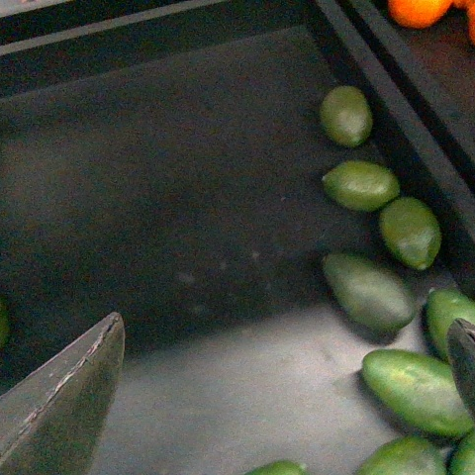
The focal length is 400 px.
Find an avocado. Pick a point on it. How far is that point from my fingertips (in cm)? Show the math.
Where the fingertips would meet: pixel (283, 330), depth ≈ 10.0 cm
Avocado: pixel (367, 291), depth ≈ 34.9 cm
Ahead = object depth - fingertip depth = 34.9 - 10.0 = 24.9 cm
Right of the fingertips ≈ 9.4 cm
Down from the fingertips ≈ 2.1 cm
Straight-line distance = √(ahead² + right² + down²) = √(24.9² + 9.4² + 2.1²) = 26.7 cm
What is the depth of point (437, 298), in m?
0.35
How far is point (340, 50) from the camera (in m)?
0.55
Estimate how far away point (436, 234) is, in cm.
37.9
